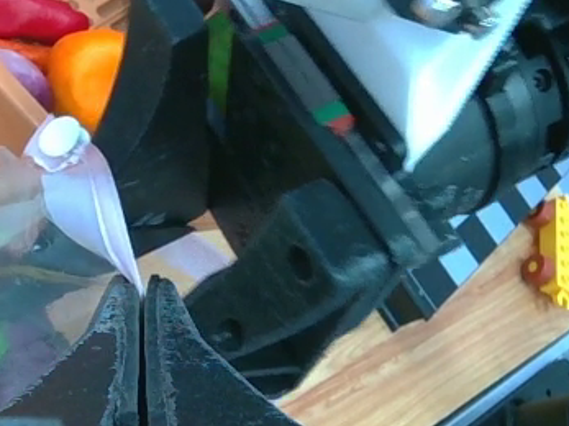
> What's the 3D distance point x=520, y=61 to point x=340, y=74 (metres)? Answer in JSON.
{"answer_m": 0.058}
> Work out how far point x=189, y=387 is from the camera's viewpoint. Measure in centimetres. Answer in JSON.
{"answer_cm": 8.9}
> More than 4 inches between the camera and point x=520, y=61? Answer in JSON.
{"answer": true}
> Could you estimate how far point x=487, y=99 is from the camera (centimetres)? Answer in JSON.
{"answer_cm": 17.9}
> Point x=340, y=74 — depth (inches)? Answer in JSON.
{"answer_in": 5.9}
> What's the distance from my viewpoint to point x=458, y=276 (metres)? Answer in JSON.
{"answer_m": 0.598}
